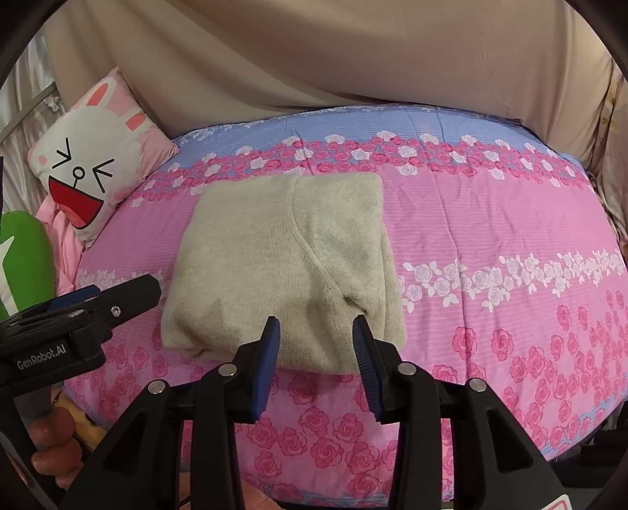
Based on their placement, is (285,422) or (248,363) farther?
(285,422)

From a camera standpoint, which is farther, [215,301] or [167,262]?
[167,262]

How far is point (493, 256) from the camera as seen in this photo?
27.5 centimetres

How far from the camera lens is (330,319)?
0.193 m

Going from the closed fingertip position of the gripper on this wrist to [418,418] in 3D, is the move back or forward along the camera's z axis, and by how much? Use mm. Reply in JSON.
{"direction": "back", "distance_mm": 74}

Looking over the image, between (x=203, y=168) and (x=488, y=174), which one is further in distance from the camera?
(x=203, y=168)

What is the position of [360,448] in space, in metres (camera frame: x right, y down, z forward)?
(0.048, 0.190, 0.193)

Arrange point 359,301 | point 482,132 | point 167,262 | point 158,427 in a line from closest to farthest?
point 158,427 → point 359,301 → point 167,262 → point 482,132

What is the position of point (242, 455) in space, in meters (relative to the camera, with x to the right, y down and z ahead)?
(-0.080, 0.214, 0.200)

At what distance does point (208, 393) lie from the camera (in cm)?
6.6

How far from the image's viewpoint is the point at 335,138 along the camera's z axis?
17.53 inches

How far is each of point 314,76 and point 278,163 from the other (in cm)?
25.6

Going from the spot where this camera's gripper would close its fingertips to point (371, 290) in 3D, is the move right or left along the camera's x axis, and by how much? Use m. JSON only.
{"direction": "right", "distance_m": 0.049}

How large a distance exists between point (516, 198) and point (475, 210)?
0.360ft

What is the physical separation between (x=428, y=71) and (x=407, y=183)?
30.3cm

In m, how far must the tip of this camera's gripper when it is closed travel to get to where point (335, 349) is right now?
0.073

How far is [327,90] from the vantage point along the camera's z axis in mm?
485

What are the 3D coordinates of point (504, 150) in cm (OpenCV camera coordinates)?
(43.3, -25.8, 37.7)

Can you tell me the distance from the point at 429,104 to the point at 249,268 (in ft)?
1.896

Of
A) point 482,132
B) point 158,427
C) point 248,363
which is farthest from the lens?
point 482,132

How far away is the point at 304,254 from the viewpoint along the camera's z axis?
0.235 metres

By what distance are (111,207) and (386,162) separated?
648 millimetres

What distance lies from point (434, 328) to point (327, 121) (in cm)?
47.6

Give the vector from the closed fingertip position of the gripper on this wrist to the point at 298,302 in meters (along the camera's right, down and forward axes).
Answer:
(-0.015, -0.004, 0.077)

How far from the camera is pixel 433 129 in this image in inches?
16.88

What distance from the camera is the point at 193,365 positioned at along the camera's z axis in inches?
10.02

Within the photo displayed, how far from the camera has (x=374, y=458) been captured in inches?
7.31
